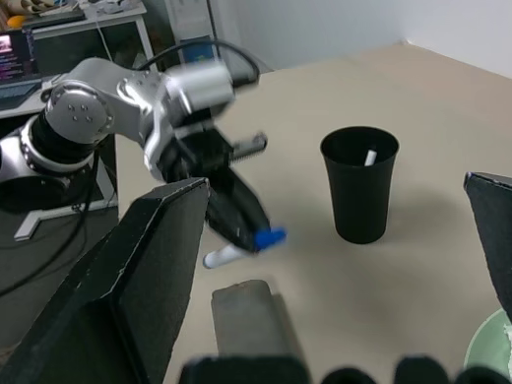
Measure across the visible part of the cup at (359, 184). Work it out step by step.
Actual size: about 12.7 cm
Edge pixels: (359, 127), (359, 243)
Size in pixels = 243 - 127 = 116 px
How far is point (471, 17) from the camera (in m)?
0.799
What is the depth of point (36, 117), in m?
0.368
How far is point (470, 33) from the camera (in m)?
0.813
